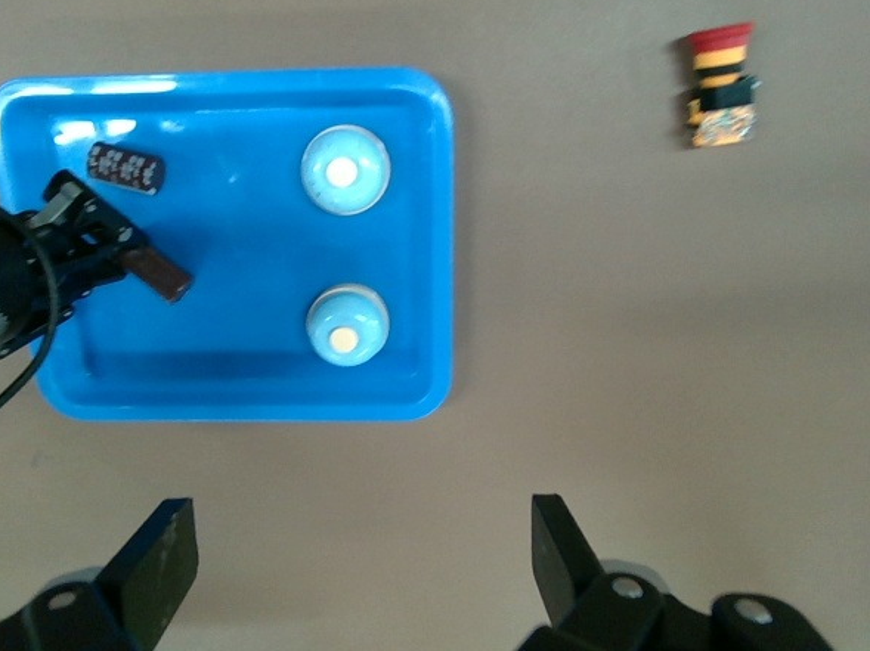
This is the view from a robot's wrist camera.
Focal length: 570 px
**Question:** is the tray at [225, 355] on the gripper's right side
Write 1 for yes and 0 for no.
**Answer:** 0

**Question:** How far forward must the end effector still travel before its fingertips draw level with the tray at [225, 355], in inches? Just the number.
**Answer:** 12.3

